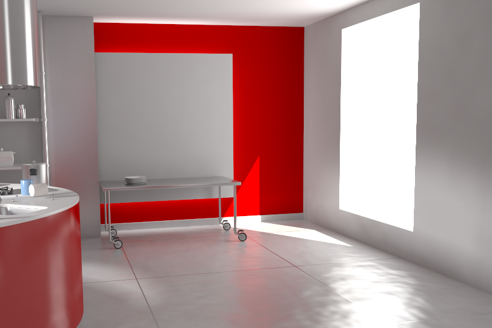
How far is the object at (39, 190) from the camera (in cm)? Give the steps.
Edge pixels: (28, 190), (48, 189)
Actual span ≈ 13.0 cm
Apparent span = √((48 − 28)² + (190 − 189)²) = 20 px
Focal length ≈ 530 px
Distance = focal length × actual span ÷ apparent span = 530 × 13.0 ÷ 20 = 344.5 cm
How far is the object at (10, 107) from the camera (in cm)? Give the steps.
Edge pixels: (9, 93), (11, 119)
Actual span ≈ 28.2 cm
Apparent span = √((11 − 9)² + (119 − 93)²) = 26 px
Distance = focal length × actual span ÷ apparent span = 530 × 28.2 ÷ 26 = 574.8 cm
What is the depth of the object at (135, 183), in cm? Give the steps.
Edge pixels: (125, 184), (146, 182)
Actual span ≈ 24.6 cm
Apparent span = √((146 − 125)² + (184 − 182)²) = 21 px
Distance = focal length × actual span ÷ apparent span = 530 × 24.6 ÷ 21 = 620.9 cm
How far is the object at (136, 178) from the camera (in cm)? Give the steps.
Edge pixels: (124, 177), (146, 177)
Actual span ≈ 25.6 cm
Apparent span = 146 − 124 = 22 px
Distance = focal length × actual span ÷ apparent span = 530 × 25.6 ÷ 22 = 616.7 cm
